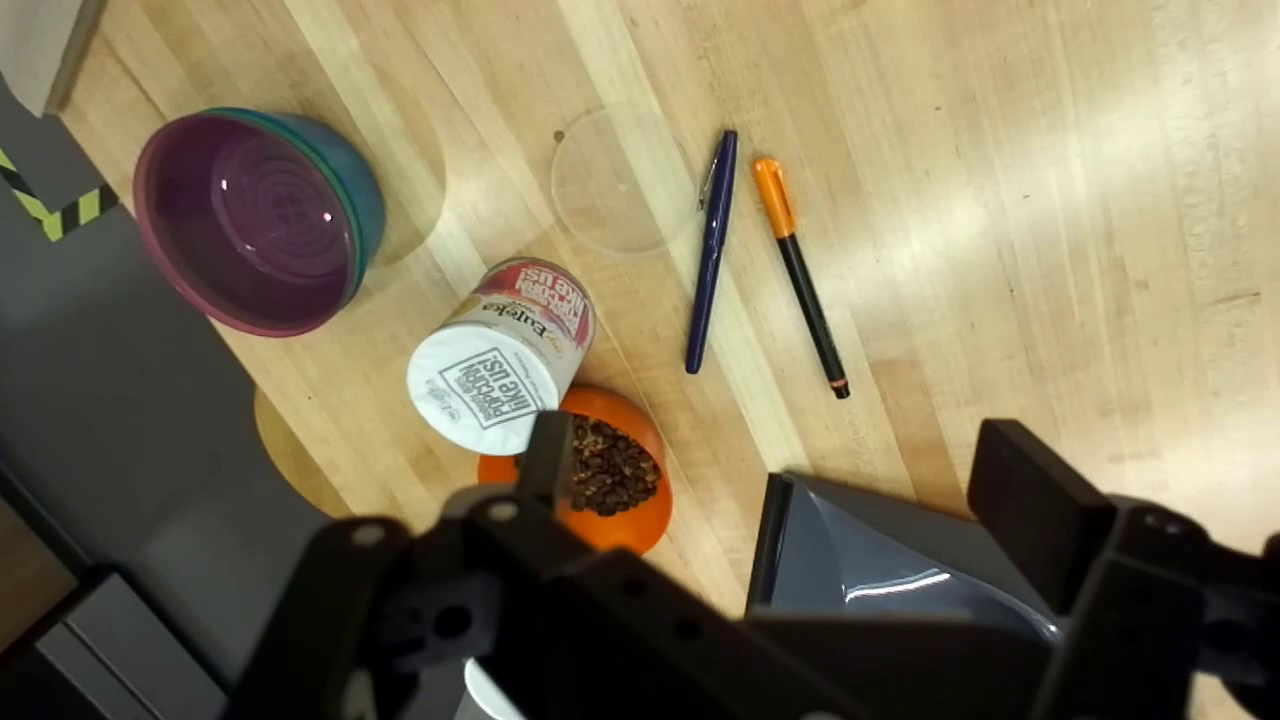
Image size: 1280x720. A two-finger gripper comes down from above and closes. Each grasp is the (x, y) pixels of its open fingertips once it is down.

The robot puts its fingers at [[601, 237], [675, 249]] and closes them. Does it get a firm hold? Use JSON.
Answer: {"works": false, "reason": "misses"}

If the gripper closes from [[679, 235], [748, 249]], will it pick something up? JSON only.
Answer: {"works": true}

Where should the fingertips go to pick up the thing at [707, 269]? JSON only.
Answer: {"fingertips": [[681, 251], [741, 262]]}

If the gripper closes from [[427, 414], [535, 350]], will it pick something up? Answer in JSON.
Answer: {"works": false, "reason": "finger_hits_object"}

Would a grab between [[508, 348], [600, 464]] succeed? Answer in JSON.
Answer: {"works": false, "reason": "finger_hits_object"}

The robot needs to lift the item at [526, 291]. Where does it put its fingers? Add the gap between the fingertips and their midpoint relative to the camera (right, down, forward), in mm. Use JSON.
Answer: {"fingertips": [[424, 311], [561, 407]], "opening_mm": 87, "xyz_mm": [-78, -1, 387]}

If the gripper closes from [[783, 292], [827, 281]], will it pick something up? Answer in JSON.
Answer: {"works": true}

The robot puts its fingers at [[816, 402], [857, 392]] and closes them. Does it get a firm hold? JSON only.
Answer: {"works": false, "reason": "off_balance"}

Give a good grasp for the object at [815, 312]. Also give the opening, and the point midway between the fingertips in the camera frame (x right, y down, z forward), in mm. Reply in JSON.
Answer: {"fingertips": [[775, 291], [834, 274]], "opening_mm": 32, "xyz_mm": [87, -42, 395]}

